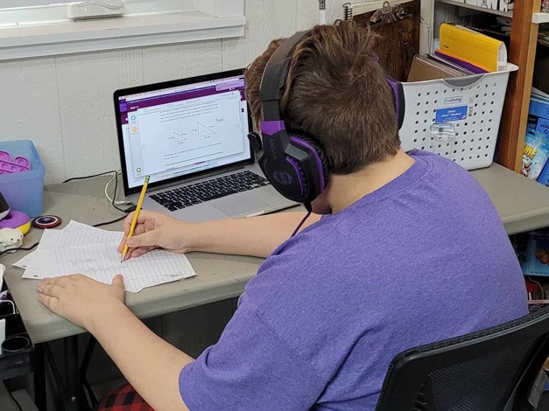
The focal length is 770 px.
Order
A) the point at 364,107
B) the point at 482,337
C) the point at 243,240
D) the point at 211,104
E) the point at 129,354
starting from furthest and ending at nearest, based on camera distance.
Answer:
the point at 211,104
the point at 243,240
the point at 129,354
the point at 364,107
the point at 482,337

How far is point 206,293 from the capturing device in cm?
142

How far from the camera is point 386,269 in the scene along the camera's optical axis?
0.90 m

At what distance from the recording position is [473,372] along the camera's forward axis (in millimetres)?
906

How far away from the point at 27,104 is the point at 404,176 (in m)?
1.14

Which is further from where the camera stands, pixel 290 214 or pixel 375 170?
pixel 290 214

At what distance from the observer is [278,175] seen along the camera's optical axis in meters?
1.04

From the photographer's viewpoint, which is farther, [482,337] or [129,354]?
[129,354]

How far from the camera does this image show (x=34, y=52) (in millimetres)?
1775

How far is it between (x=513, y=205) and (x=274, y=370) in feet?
3.32

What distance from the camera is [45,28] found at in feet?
6.01

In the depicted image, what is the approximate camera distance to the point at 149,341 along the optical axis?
1.17 m

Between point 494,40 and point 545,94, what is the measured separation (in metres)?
0.23

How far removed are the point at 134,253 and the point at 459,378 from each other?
2.59 feet

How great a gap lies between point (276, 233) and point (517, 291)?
58 centimetres

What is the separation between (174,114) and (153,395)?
0.85 m

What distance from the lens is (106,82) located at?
1897 mm

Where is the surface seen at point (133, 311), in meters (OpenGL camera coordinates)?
(-0.25, -0.19, -1.35)

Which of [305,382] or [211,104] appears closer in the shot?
[305,382]

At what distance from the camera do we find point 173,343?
227cm

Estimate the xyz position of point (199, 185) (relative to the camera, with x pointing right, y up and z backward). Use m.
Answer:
(-0.18, 0.05, -1.82)

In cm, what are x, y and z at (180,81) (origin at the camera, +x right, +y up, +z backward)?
(-21, 28, -176)

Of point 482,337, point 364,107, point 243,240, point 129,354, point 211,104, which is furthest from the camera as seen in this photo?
point 211,104
